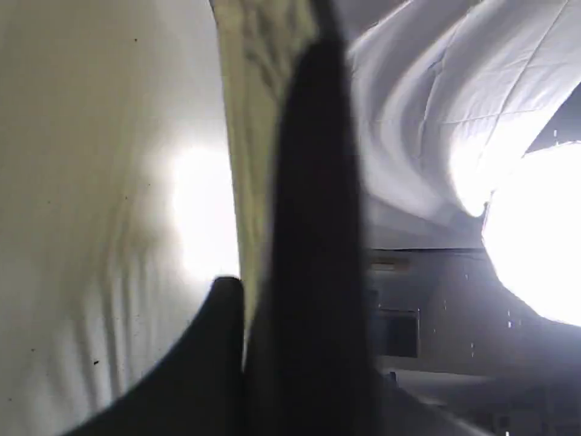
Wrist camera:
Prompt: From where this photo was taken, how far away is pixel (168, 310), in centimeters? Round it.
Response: 38 cm

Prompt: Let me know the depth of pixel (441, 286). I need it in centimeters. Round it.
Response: 560 cm

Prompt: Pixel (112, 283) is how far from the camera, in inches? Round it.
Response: 11 in

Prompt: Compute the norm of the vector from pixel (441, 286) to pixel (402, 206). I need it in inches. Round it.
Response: 124 in

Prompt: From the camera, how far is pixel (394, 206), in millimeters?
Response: 2687 mm

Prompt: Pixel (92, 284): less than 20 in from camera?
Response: yes

